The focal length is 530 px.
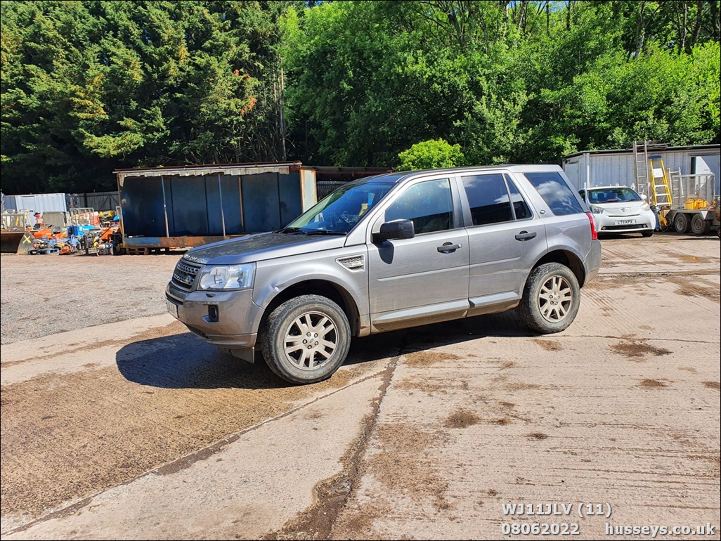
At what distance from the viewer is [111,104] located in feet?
133

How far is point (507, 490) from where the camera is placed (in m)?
3.01

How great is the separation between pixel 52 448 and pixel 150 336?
351cm

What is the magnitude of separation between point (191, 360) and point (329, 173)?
1655cm

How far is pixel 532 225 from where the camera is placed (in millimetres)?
5949

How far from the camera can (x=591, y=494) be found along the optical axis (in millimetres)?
2906

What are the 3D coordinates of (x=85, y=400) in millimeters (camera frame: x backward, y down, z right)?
(-4594, 1117, -2369)

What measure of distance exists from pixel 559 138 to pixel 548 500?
75.4 feet

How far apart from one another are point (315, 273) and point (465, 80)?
22.3 meters

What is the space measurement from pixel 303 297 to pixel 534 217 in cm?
287

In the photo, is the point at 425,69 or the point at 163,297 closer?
the point at 163,297

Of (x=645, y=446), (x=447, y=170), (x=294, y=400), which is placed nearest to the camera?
(x=645, y=446)

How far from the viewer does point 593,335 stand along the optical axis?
6.07m

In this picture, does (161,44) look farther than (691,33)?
Yes

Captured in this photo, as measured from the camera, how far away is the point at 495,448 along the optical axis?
3490 mm

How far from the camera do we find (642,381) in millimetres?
4488

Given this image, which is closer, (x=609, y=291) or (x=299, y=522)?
(x=299, y=522)

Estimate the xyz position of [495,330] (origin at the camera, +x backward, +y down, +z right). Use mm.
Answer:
(-6516, 735, 1651)

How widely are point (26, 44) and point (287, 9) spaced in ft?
63.3

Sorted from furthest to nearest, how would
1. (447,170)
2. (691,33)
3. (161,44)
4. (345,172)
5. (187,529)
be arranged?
(161,44)
(691,33)
(345,172)
(447,170)
(187,529)

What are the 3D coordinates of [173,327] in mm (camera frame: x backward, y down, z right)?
(-7461, 805, -2622)

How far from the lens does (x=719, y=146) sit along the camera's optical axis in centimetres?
2012

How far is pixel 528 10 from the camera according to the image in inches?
1230
